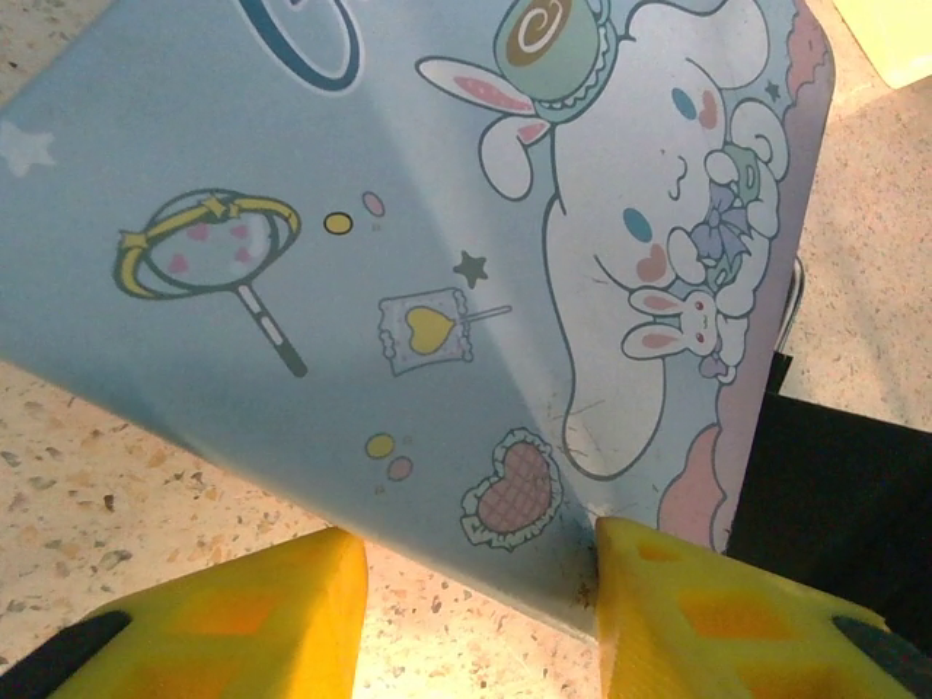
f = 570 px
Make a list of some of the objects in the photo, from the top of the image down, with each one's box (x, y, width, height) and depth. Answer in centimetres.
light blue cartoon mat: [0, 0, 833, 632], 9.0 cm
yellow object: [406, 306, 50, 49], 8.7 cm

